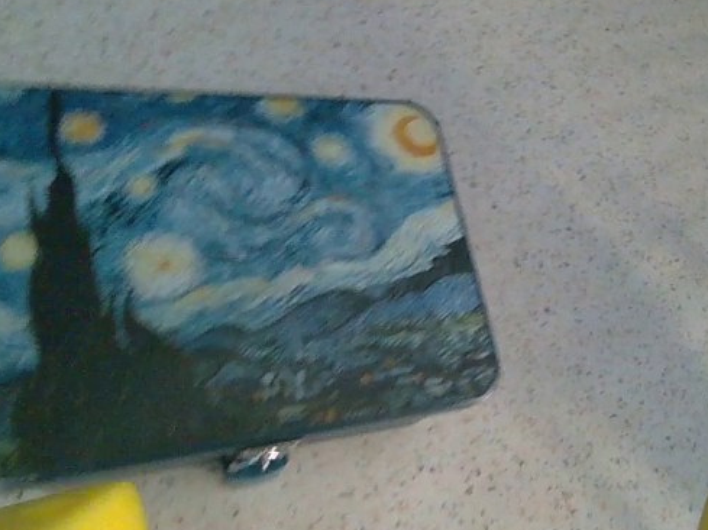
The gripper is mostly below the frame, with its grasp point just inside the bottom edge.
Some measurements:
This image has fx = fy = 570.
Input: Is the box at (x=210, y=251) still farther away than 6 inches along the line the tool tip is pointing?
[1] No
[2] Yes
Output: 1
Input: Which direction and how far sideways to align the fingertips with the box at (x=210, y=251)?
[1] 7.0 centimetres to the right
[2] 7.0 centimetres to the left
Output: 2
